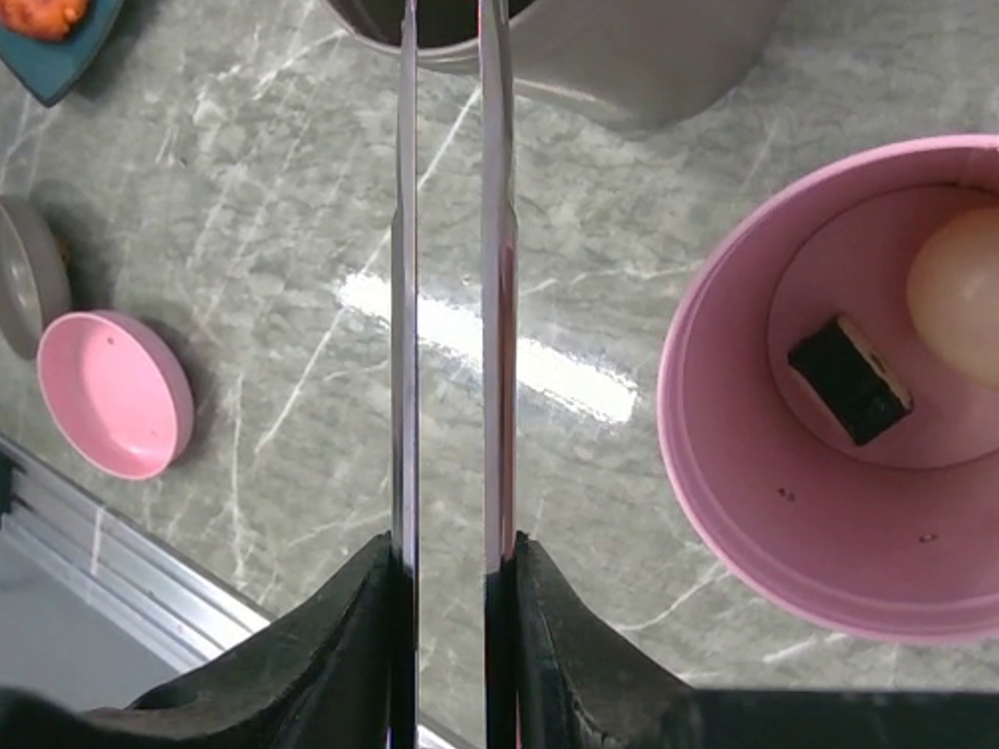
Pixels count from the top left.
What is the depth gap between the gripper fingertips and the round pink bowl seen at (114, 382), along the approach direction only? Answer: 0.285 meters in the pointing direction.
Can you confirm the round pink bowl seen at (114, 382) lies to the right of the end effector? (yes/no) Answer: No.
